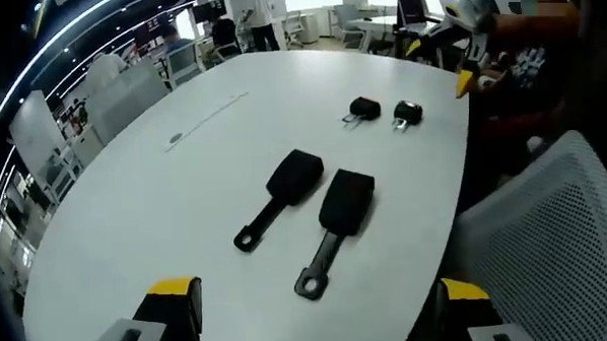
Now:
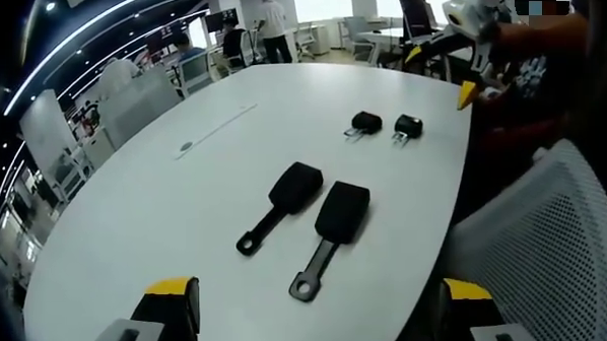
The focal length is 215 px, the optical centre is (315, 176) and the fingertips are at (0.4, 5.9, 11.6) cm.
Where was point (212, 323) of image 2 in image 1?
[214, 322]
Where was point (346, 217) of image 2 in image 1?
[350, 207]
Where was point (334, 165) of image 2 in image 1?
[334, 153]
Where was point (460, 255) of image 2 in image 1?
[466, 245]
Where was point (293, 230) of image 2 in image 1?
[294, 223]
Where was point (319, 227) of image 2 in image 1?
[323, 219]
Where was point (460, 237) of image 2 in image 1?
[466, 227]
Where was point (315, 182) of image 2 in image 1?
[315, 170]
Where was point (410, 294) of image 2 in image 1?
[420, 287]
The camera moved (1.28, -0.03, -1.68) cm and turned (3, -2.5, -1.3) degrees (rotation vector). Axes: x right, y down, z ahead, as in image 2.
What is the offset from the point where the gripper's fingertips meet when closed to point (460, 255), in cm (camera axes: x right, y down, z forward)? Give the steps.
Same point in image 1: (466, 245)
Lens distortion: too large to triangulate
Depth ≈ 19.9 cm
Right of the camera ≈ 17.0 cm
Down from the camera ≈ 9.3 cm
From the fingertips = (right, down, depth) − fingertips = (17.0, 9.3, 19.9) − (0.4, 5.9, 11.6) = (16.6, 3.4, 8.3) cm
Would the fingertips close on that exact spot? no
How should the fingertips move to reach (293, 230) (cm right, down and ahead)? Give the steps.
Same point in image 1: (294, 223)
Lens distortion: small
Corrected for the turn = (294, 223) rotated by (-3, 2.5, 1.3) degrees = (302, 234)
Disparity in x = 302 − 293 = 9 px, too small to triangulate
Depth ≈ 27.2 cm
Right of the camera ≈ -2.9 cm
Down from the camera ≈ 7.1 cm
From the fingertips = (right, down, depth) − fingertips = (-2.9, 7.1, 27.2) − (0.4, 5.9, 11.6) = (-3.3, 1.2, 15.6) cm
Would the fingertips close on that exact spot? no
